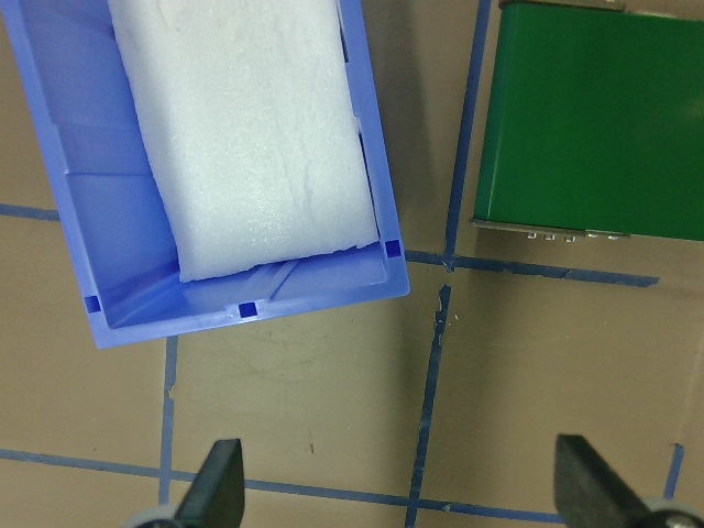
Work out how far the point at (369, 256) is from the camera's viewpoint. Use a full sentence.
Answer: The z-distance from the camera to the point at (369, 256) is 38.9 cm.
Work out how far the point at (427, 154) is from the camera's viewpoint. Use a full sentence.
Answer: The z-distance from the camera to the point at (427, 154) is 43.2 cm.
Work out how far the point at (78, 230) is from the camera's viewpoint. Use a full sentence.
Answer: The z-distance from the camera to the point at (78, 230) is 31.2 cm.
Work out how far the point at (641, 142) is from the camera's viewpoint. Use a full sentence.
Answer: The z-distance from the camera to the point at (641, 142) is 35.8 cm.
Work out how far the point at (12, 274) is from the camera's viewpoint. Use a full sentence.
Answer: The z-distance from the camera to the point at (12, 274) is 46.0 cm.
